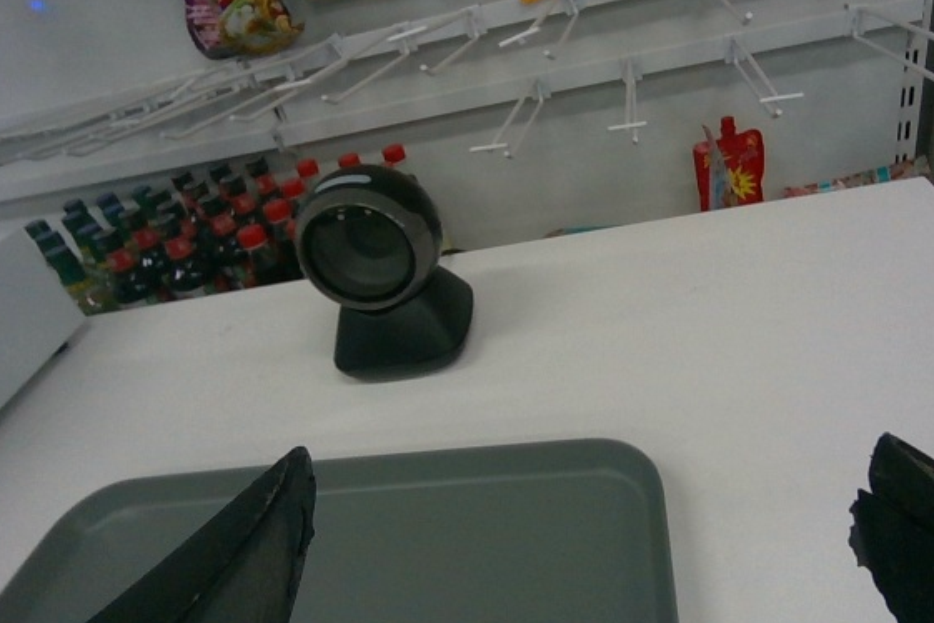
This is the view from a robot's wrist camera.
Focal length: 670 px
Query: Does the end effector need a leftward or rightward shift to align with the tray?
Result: left
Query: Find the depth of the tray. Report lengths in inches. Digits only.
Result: 12.4
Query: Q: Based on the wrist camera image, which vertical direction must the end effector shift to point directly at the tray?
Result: down
